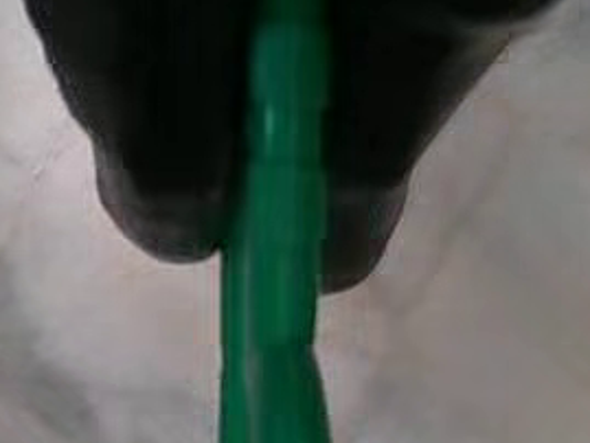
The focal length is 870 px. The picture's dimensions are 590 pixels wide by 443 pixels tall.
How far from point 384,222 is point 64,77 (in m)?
0.033

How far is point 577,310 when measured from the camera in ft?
2.009

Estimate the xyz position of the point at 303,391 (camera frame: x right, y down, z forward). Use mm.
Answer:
(1, 13, 64)

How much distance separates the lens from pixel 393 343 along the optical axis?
60.6 centimetres

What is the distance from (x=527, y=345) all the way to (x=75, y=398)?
0.317 meters

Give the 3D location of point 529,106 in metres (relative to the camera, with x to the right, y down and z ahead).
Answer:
(0.156, -0.076, 0.614)

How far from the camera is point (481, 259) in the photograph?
61.0cm

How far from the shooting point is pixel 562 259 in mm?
613

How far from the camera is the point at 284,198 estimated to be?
0.065 m

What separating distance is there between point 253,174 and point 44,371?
56.5cm

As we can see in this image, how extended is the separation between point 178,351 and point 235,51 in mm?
548

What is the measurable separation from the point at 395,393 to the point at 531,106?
0.708ft

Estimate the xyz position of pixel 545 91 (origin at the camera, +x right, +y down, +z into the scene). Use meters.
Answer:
(0.167, -0.086, 0.615)

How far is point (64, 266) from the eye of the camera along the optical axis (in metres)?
0.597

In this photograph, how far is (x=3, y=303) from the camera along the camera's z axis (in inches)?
23.38

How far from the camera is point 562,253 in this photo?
2.010 ft

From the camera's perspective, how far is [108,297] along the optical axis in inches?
23.53

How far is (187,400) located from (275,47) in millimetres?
554
